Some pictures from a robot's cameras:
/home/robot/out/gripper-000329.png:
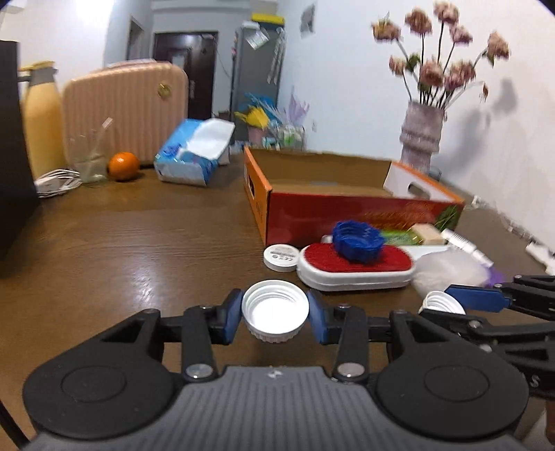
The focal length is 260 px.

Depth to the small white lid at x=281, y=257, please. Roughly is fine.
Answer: 11 inches
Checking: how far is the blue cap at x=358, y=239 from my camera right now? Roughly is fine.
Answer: 10 inches
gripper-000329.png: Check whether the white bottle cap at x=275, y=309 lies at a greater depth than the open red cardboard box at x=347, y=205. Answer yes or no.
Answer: no
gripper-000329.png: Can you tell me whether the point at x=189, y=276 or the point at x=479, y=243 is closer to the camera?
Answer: the point at x=189, y=276
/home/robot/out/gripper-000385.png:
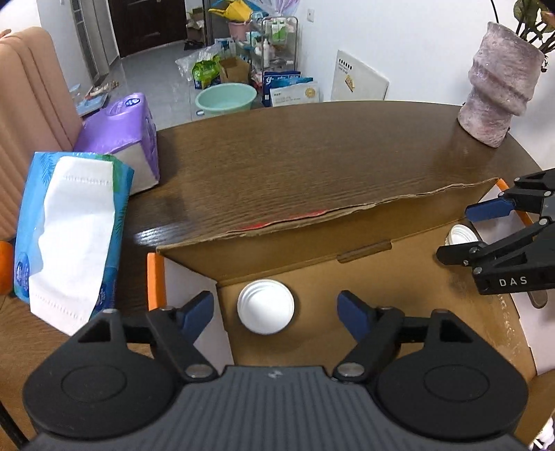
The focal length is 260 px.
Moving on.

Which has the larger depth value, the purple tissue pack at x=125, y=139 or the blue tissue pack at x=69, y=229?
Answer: the purple tissue pack
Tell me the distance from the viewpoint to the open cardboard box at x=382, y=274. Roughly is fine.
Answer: 8 inches
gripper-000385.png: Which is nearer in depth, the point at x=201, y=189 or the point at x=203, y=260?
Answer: the point at x=203, y=260
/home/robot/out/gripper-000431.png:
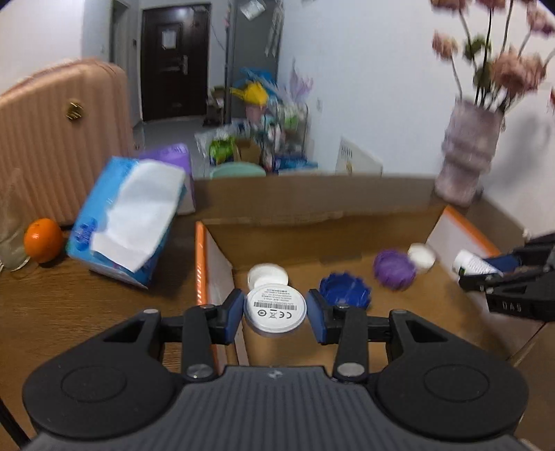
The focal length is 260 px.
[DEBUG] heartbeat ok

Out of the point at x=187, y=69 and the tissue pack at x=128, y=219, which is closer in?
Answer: the tissue pack at x=128, y=219
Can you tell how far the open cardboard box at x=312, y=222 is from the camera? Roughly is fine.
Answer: 11 inches
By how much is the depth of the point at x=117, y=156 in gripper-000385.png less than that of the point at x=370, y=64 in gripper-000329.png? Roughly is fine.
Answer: 38 inches
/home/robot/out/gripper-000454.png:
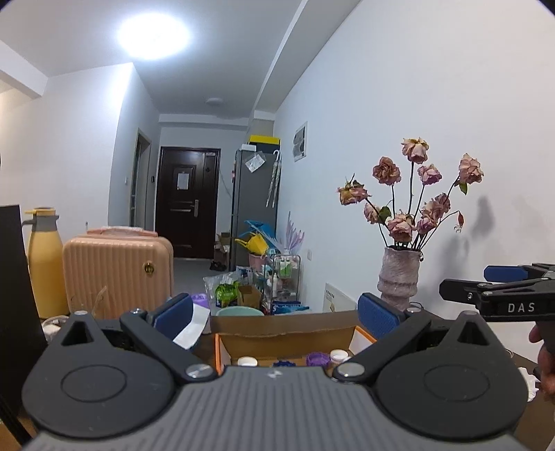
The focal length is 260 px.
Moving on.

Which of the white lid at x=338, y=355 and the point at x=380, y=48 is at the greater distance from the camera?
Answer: the point at x=380, y=48
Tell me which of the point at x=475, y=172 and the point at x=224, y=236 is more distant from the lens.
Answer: the point at x=224, y=236
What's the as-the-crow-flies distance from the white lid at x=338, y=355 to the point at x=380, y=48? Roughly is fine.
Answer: 58 inches
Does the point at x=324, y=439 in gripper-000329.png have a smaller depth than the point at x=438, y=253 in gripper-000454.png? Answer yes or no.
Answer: yes
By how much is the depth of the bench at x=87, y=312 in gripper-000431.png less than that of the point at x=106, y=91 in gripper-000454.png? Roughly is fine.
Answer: 78 inches
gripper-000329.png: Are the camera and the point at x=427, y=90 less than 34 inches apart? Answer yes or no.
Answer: yes
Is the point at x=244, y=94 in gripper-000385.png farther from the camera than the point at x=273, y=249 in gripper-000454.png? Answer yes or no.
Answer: no
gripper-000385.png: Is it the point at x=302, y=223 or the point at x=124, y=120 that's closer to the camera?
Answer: the point at x=302, y=223
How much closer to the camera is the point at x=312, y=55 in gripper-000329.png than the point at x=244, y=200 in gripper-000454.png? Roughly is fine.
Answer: 53 inches
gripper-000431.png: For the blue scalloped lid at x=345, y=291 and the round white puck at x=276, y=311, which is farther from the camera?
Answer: the blue scalloped lid
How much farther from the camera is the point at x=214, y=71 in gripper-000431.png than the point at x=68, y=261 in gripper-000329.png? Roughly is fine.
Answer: 136 inches
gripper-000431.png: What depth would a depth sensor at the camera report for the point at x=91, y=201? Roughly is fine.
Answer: 9 inches
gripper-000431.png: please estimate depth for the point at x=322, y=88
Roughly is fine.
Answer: 62 inches
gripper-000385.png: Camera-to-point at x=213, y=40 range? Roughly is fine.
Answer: 82 inches
